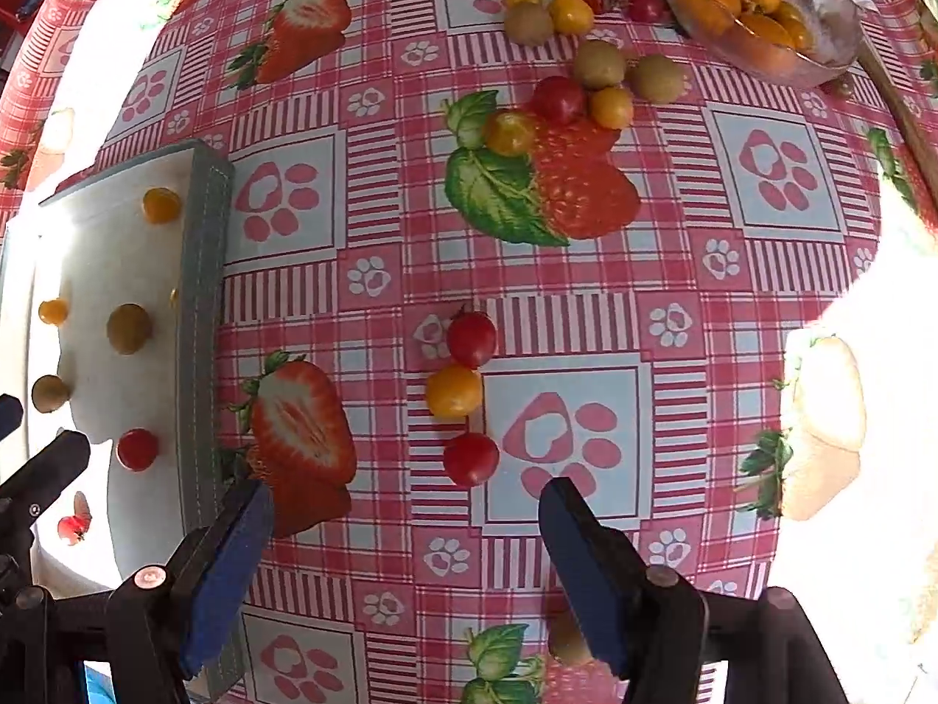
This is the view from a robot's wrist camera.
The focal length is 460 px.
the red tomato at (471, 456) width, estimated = 0.9 inches.
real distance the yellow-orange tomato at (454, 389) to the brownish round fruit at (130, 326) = 6.5 inches.
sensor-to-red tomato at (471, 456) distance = 6.6 inches.
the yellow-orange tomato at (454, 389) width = 0.8 inches.
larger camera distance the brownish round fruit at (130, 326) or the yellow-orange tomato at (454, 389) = The brownish round fruit.
